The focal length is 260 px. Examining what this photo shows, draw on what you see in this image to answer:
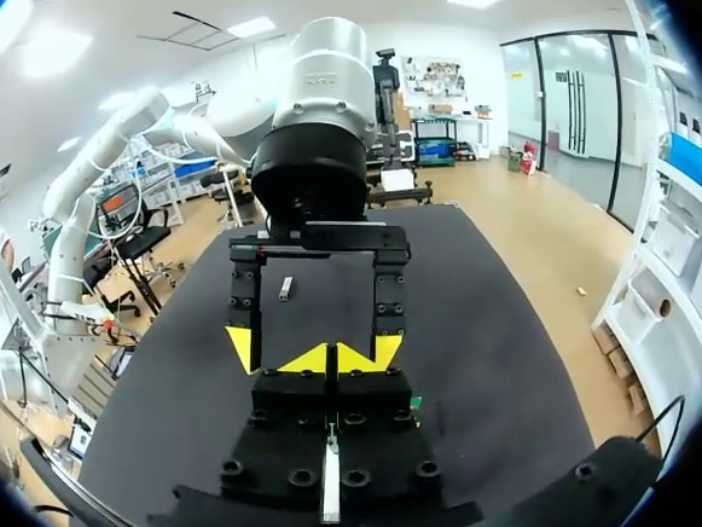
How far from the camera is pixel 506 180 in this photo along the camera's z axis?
2681 millimetres

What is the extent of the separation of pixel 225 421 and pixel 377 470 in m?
0.284

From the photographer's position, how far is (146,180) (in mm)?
2568

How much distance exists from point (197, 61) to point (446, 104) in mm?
4086

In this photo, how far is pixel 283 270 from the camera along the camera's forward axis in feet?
1.580

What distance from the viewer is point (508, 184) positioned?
258.2 cm

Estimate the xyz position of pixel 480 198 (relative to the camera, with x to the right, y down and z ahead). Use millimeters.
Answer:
(1327, -648, 2315)

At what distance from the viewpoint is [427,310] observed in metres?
0.356

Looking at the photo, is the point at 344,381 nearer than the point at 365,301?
Yes

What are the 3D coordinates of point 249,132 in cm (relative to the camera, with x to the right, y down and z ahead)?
(-11.5, -15.0, 24.8)

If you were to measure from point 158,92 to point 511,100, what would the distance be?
4657 millimetres

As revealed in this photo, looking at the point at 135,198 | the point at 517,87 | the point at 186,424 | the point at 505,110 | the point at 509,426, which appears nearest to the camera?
the point at 509,426

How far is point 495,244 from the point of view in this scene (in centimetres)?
166.9

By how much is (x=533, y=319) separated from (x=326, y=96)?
0.379 metres

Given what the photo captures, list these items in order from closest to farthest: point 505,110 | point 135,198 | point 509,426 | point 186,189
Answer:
point 509,426
point 135,198
point 505,110
point 186,189

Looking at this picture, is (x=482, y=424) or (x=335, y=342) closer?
(x=482, y=424)

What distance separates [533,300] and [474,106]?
3.443 meters

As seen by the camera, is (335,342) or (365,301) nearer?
(335,342)

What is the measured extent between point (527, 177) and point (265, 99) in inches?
145.78

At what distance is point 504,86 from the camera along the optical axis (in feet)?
9.396

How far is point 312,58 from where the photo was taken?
177 mm

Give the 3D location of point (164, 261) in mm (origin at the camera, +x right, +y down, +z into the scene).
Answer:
(-1986, -1, 2208)

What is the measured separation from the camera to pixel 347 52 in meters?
0.185
